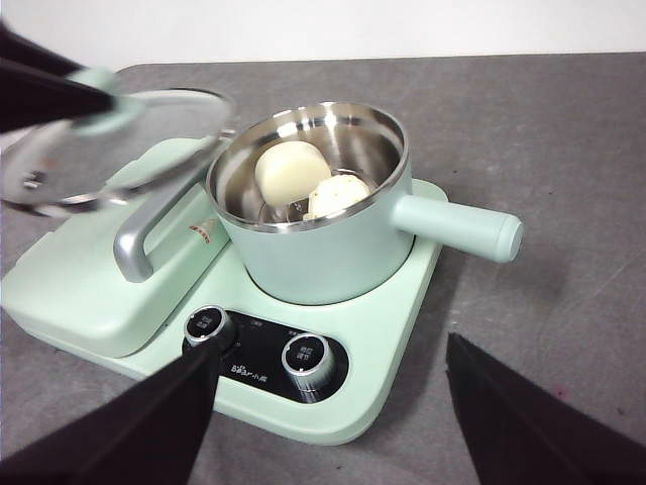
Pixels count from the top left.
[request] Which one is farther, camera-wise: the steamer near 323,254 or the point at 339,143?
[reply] The point at 339,143 is the more distant one.
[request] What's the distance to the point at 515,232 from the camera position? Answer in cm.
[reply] Estimated at 27.6 cm.
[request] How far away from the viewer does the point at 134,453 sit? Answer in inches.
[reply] Roughly 3.1 in from the viewpoint.
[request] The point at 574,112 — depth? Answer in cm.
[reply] Maybe 54.6 cm.
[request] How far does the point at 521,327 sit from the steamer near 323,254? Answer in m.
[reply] Estimated: 0.174 m.
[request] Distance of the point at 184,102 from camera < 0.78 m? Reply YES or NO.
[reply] YES.
